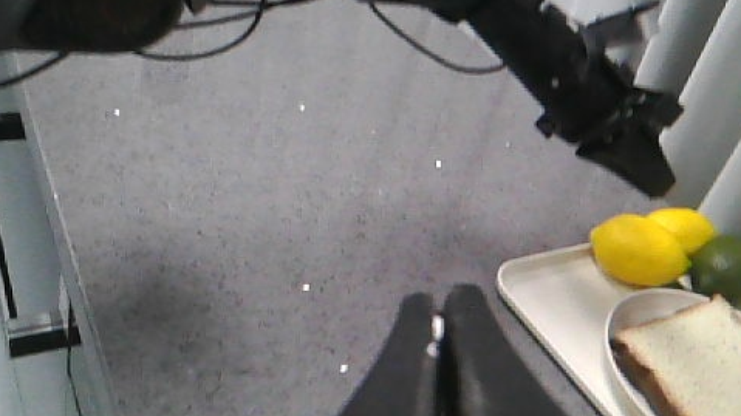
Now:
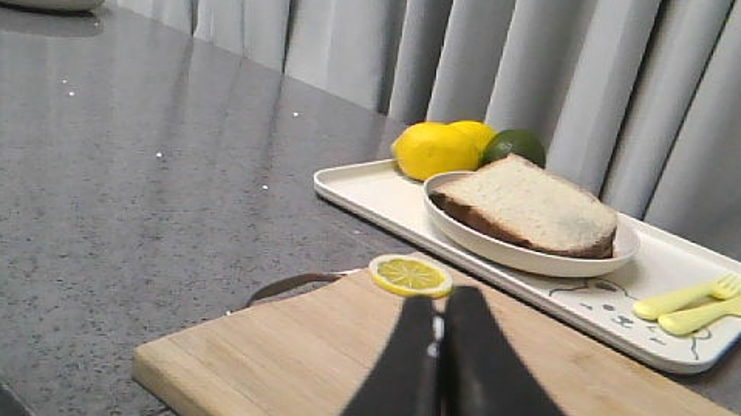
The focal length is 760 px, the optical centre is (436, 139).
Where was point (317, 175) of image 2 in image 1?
[502, 270]
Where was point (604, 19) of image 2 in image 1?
out of view
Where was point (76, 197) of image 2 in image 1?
[273, 278]
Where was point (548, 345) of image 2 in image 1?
out of view
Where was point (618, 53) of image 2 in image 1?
out of view
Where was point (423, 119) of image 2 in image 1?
hidden
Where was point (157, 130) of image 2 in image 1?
[366, 171]
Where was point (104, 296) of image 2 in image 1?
out of view
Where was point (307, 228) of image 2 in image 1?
hidden
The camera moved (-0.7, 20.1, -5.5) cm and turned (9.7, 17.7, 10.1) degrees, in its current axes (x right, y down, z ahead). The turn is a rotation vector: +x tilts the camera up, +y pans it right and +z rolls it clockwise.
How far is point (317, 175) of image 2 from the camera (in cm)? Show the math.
Match in image 1: (502, 270)
Lens distortion: small
Corrected for the turn = (502, 270) rotated by (-9.7, -17.7, -10.1) degrees = (298, 418)
Disparity in y = 418 - 175 = 243 px
Pixels from centre = 418 - 139 = 279 px
Depth = (focal length * move down - pixels from centre * move ahead) / disparity = (760 * 20.1 - 279 * (-5.5)) / 243 = (15276 - (-1534.5)) / 243 = 16810.5 / 243 = 69.2 cm
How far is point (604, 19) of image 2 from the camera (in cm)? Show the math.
Match in image 1: out of view, so can't triangulate
Depth ≈ 84.8 cm
